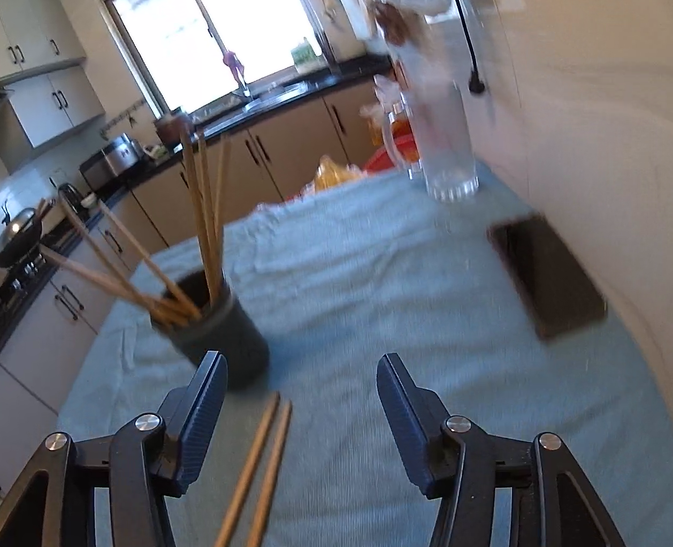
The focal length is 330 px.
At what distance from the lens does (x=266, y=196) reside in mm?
1537

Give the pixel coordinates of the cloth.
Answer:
(387, 289)

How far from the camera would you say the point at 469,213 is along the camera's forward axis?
1.291ft

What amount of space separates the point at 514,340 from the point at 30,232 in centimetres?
159.1

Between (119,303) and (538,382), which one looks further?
(119,303)

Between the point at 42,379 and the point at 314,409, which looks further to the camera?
the point at 42,379

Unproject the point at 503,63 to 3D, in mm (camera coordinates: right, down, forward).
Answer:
(297, -353, 425)

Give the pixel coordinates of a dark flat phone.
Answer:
(548,273)

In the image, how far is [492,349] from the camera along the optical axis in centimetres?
24.8

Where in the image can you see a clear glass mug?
(446, 150)

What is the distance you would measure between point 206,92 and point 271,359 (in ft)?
6.589

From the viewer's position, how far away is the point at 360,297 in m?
0.347

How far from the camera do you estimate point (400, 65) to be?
1.049 meters

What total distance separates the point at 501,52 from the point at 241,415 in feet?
2.098

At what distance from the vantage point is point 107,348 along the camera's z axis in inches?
16.65

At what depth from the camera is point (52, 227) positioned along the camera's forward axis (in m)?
1.331

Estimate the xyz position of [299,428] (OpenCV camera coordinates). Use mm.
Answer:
(-28, 128, 250)

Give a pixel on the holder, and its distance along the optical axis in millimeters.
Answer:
[224, 337], 266 millimeters

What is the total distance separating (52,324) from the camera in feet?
2.683

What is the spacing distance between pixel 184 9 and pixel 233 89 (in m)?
0.664

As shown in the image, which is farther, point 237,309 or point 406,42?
point 406,42
